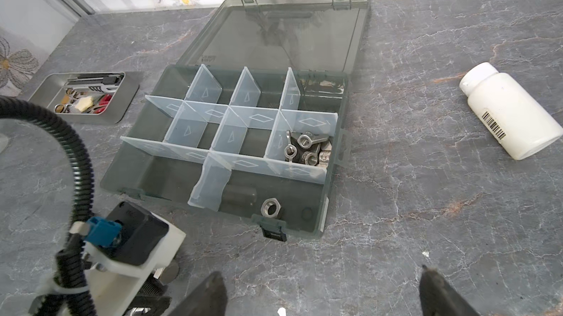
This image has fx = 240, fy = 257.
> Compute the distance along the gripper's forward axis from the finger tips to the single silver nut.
7.0 inches
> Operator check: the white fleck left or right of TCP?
left
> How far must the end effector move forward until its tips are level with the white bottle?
7.3 inches
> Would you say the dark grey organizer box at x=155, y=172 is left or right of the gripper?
left
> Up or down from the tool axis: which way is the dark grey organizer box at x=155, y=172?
down
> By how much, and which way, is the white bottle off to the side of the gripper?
right 8.0 inches
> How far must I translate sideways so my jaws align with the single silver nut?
left 2.4 inches
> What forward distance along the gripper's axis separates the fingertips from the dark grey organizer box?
9.7 inches
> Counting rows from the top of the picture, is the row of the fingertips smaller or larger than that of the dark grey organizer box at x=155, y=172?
larger
